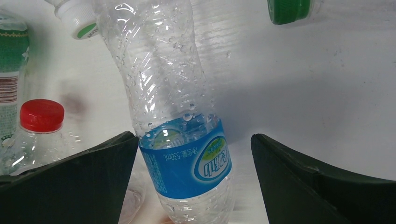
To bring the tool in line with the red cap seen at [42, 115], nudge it left.
